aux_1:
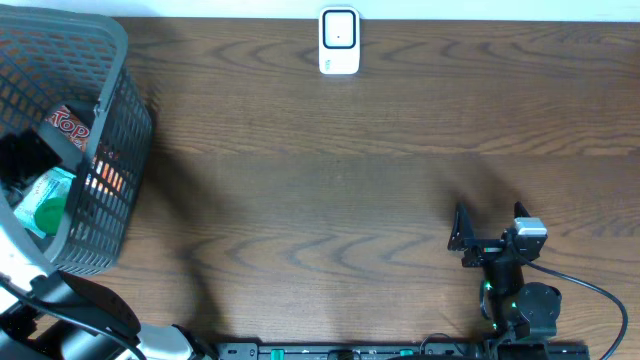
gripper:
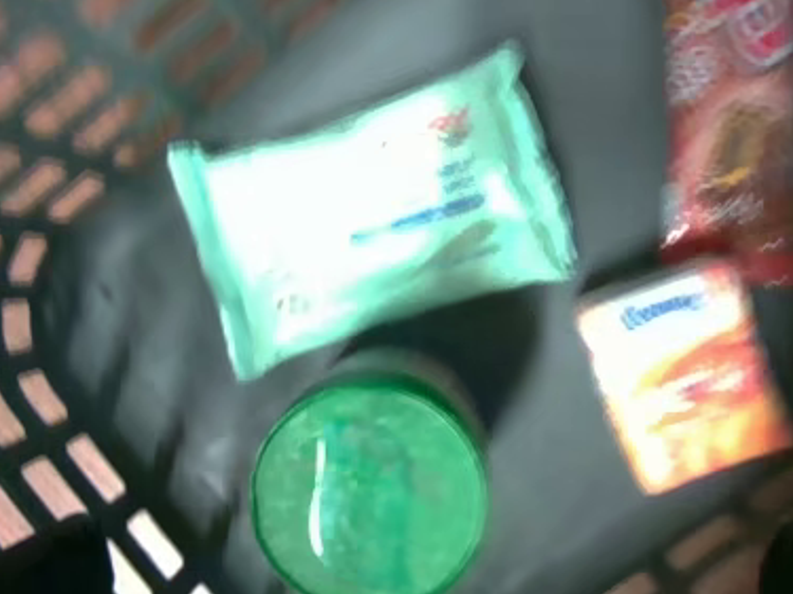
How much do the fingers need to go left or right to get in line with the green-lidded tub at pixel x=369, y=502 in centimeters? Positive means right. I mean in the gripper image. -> -1.6
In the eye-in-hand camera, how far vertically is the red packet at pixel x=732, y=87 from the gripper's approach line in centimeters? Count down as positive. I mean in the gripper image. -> -3.7
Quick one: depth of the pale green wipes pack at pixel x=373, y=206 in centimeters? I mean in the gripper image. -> 23.8
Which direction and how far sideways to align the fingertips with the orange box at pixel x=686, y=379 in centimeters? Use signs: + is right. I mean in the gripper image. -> +8.7
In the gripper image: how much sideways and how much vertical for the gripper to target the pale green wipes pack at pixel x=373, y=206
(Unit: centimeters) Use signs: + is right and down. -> (-2.0, +0.0)
